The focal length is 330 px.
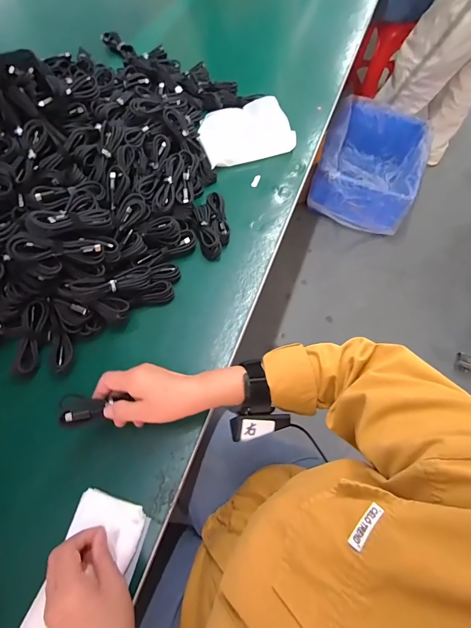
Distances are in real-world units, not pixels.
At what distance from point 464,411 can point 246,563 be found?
0.21 meters

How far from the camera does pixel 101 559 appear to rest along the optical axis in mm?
337

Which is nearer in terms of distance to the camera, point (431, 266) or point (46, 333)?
point (46, 333)

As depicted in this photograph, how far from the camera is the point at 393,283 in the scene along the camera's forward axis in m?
1.44

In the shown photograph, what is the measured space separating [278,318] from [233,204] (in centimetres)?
93.7

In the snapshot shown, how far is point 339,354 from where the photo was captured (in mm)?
384

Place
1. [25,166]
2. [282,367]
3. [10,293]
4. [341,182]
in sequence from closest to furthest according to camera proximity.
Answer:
1. [282,367]
2. [10,293]
3. [25,166]
4. [341,182]

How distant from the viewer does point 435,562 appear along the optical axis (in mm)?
182

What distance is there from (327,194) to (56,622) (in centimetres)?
151.3

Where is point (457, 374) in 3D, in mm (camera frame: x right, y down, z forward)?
(859, 234, 1260)

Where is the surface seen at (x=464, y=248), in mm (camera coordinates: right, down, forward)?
(1047, -298, 1492)

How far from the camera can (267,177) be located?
634 millimetres

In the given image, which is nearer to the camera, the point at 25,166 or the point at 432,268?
the point at 25,166

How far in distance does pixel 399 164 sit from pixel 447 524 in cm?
183.7

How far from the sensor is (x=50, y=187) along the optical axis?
0.46 m

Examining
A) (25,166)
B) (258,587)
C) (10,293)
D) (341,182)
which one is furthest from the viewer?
(341,182)

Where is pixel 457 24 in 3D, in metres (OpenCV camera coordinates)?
(0.792, -1.035, 1.167)

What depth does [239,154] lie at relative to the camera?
25.23 inches

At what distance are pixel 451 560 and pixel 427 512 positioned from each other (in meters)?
0.03

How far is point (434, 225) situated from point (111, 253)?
5.203ft

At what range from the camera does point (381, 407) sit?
0.923 feet

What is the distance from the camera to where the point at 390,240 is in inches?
59.29

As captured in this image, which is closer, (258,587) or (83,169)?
(258,587)
